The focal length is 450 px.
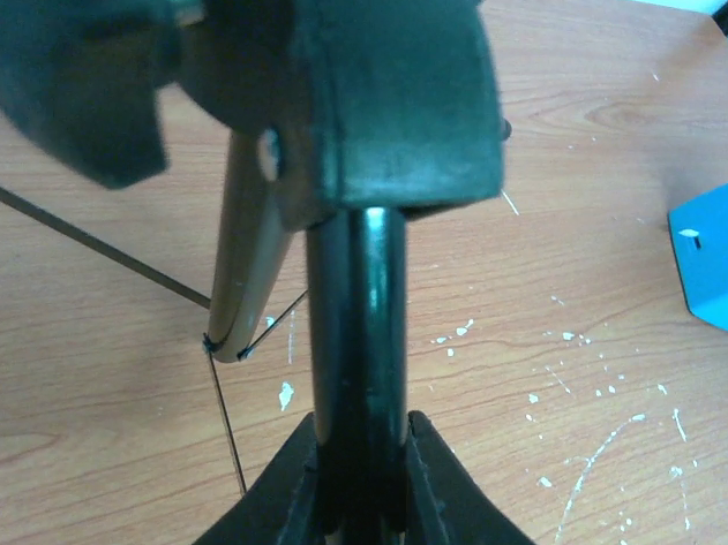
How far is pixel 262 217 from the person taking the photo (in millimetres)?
95

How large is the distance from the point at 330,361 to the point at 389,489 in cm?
2.4

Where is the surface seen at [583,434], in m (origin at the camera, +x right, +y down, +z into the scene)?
(0.134, 0.099, 0.274)

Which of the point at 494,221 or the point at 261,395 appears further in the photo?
the point at 494,221

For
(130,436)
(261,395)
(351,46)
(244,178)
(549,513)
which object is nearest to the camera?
(351,46)

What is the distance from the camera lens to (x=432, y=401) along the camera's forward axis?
250mm

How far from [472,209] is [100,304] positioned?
9.37 inches

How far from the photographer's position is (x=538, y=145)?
377 millimetres

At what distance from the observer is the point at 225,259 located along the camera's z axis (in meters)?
0.120

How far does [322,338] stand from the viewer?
6.0cm

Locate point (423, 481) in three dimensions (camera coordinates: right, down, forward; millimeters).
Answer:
(8, 29, 63)

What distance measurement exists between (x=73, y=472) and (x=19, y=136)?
0.175 m

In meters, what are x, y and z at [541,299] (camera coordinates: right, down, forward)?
(0.121, 0.018, 0.308)

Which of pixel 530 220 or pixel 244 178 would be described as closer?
pixel 244 178

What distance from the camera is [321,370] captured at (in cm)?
6.2

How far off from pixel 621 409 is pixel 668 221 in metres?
0.195

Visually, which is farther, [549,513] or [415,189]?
[549,513]

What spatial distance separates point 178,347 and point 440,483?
7.33 inches

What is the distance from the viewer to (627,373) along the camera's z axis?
30.6 cm

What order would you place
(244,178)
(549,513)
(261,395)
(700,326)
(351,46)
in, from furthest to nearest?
(700,326) → (549,513) → (261,395) → (244,178) → (351,46)

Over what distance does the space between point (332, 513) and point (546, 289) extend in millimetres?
277

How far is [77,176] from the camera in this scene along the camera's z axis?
0.237 m

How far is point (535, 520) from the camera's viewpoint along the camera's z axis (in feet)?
0.794
